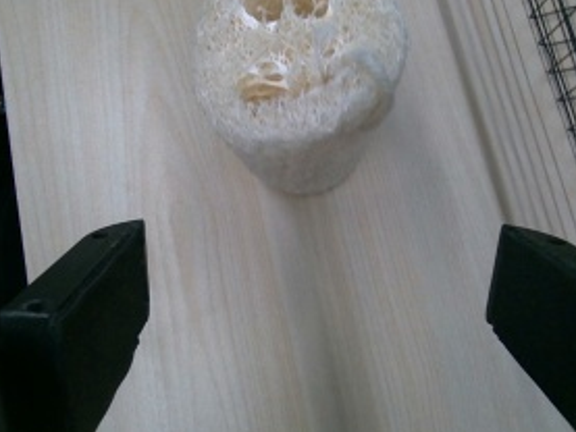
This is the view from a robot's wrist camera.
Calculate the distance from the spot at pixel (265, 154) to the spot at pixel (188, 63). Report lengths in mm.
109mm
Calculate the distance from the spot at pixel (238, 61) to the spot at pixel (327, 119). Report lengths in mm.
31mm
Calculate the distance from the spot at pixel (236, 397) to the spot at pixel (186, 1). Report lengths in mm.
181mm
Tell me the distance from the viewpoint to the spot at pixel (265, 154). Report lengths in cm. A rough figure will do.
12cm
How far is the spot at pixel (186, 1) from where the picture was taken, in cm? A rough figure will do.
21cm
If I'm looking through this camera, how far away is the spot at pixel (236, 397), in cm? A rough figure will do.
19cm
